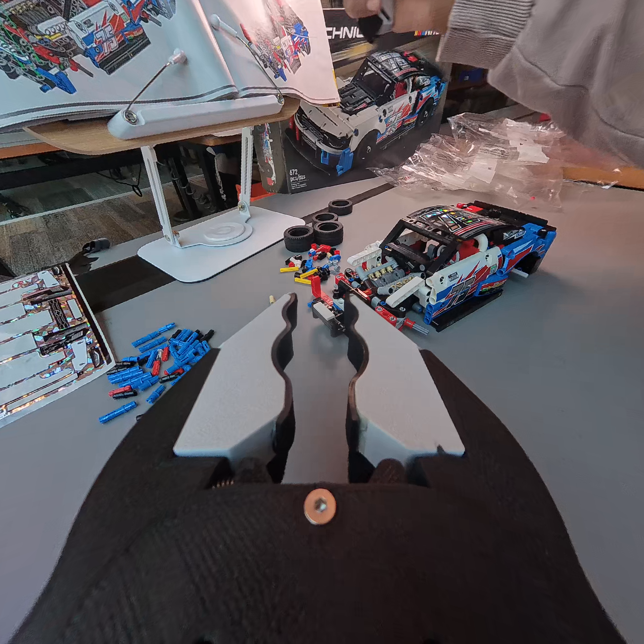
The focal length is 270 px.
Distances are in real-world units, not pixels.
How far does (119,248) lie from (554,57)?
22.30 inches

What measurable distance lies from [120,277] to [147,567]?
1.330 feet

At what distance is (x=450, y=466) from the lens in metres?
0.06

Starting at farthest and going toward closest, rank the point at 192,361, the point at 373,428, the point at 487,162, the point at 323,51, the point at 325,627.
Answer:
the point at 487,162, the point at 323,51, the point at 192,361, the point at 373,428, the point at 325,627

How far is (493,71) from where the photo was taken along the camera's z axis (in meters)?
0.27

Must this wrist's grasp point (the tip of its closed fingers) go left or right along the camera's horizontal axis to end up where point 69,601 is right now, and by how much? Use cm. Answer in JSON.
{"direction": "left", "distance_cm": 4.0}

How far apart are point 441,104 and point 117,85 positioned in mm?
626

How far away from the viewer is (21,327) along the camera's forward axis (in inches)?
10.22

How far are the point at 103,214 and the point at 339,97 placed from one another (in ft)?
10.08

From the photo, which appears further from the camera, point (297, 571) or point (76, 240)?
point (76, 240)

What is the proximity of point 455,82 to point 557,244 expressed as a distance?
351.8cm

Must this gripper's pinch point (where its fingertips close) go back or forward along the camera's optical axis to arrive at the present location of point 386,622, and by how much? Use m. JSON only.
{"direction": "back", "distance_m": 0.115}

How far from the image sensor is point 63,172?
45.60 inches

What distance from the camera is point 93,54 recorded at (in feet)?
0.74

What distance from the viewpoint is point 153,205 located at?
2.73 metres

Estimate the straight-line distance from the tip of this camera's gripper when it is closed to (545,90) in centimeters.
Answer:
30.9

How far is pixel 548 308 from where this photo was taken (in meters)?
0.27

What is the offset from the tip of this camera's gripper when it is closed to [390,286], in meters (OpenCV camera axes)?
(0.063, -0.018, 0.095)

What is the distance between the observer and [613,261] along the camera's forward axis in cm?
32.2

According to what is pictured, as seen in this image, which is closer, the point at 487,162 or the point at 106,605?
the point at 106,605

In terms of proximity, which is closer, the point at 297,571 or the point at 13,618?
the point at 297,571

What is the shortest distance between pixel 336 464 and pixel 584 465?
150 mm

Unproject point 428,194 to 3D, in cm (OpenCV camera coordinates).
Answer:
(20.6, -24.7, 52.4)

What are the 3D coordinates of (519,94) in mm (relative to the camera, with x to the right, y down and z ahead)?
(200, -231, 274)

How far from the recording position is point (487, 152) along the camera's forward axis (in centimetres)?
48.1

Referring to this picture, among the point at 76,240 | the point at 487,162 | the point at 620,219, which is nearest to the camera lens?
the point at 620,219

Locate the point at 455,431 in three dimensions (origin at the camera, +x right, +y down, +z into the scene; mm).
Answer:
(34, 28, 68)
